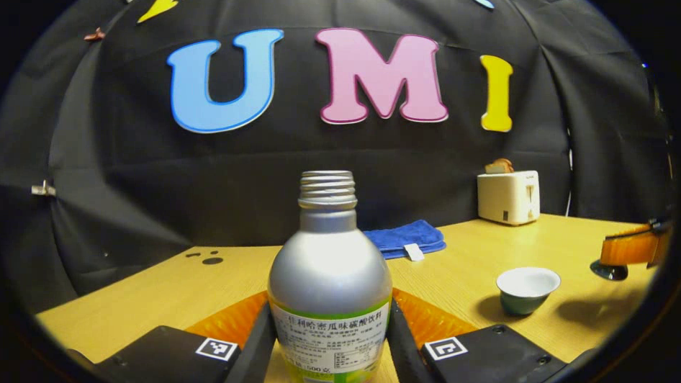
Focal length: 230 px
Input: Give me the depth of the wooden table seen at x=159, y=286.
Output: ~31.1 centimetres.
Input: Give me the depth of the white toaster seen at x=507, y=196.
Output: ~51.9 centimetres.
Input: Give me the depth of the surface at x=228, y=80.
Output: ~45.7 centimetres.
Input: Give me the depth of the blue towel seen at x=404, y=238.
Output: ~51.9 centimetres.
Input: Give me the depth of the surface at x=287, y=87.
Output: ~48.4 centimetres.
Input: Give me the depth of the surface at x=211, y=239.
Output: ~53.5 centimetres.
